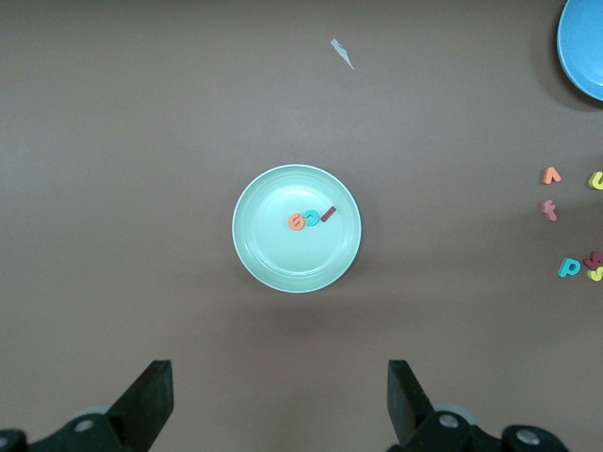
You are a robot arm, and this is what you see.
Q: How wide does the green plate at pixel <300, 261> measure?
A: 196 mm
